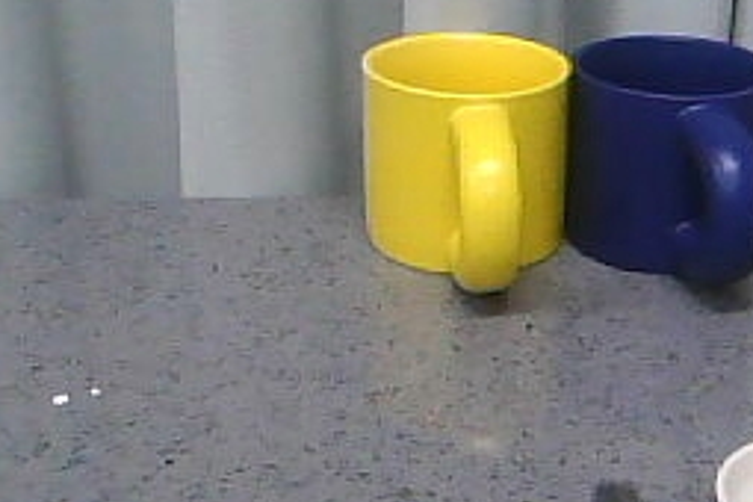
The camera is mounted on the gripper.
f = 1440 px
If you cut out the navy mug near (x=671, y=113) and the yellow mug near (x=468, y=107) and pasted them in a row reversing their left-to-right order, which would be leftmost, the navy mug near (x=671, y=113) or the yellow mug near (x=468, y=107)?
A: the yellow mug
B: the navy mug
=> B: the navy mug
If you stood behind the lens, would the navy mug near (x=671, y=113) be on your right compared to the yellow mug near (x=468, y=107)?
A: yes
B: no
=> A: yes
